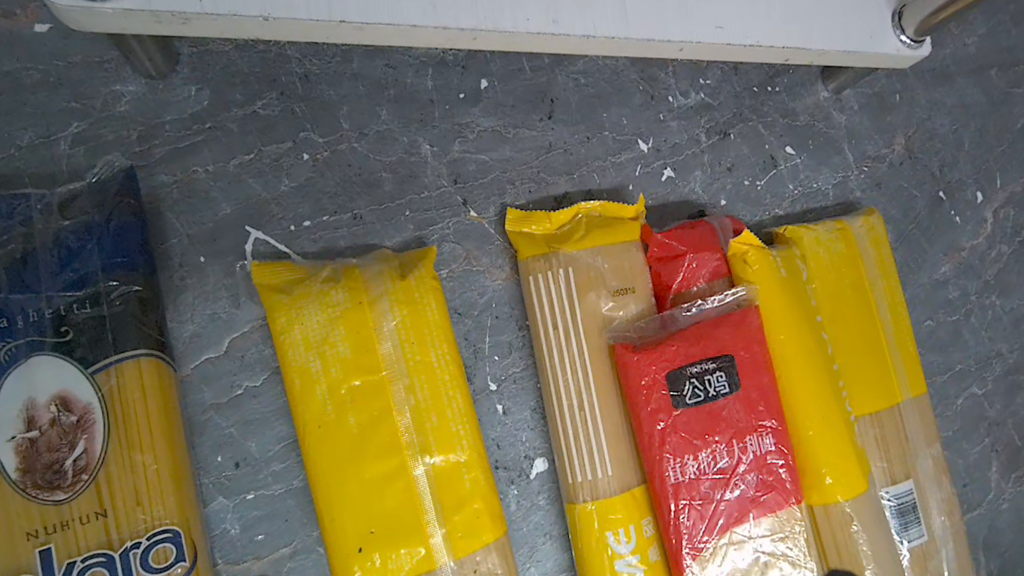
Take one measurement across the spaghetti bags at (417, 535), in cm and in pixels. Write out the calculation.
True span ≈ 8.4 cm
Endpoints: (327, 559), (503, 513)
Span in the image = √((503 - 327)² + (559 - 513)²) = 182 px
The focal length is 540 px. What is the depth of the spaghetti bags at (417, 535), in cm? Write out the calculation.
Distance from the camera = focal length · true span / span in the image = 540 · 8.4 / 182 = 24.9 cm
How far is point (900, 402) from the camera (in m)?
0.371
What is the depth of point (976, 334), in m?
0.449
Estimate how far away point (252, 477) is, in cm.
26.2
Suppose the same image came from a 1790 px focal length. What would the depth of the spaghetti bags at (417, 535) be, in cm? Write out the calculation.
Distance from the camera = focal length · true span / span in the image = 1790 · 8.4 / 182 = 82.6 cm
